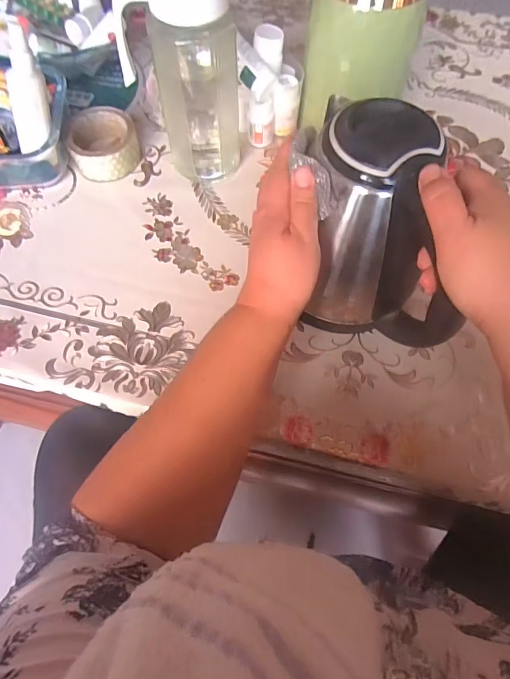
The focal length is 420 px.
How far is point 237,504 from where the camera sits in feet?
2.44

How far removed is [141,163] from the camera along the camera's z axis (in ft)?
1.78

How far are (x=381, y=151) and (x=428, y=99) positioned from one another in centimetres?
41.9

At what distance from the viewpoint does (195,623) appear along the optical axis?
0.554ft

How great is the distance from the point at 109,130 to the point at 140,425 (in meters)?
0.43

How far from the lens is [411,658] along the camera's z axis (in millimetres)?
210

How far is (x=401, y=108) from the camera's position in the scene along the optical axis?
0.31 meters

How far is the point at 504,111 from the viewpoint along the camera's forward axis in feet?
1.97

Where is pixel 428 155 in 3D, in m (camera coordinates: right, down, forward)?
(0.124, -0.132, 0.298)

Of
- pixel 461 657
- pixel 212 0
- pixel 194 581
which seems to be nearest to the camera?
pixel 194 581

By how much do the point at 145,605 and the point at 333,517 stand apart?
66.9 centimetres

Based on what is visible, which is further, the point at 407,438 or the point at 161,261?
the point at 161,261

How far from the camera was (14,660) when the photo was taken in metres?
0.18

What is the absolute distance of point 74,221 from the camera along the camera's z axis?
19.91 inches

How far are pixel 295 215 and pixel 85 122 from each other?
0.38 metres

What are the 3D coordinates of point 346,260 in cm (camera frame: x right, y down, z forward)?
(8.4, -7.3, 38.3)

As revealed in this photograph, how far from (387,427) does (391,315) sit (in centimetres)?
10.7

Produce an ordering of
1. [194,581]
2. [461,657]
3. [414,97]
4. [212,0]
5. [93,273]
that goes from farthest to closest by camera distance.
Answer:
1. [414,97]
2. [93,273]
3. [212,0]
4. [461,657]
5. [194,581]

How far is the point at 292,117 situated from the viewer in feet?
1.77

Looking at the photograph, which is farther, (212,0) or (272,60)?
(272,60)

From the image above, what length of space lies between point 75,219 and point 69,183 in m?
0.06

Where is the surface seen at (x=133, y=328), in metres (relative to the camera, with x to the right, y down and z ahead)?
(-0.129, -0.012, 0.441)

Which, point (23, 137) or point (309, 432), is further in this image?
point (23, 137)
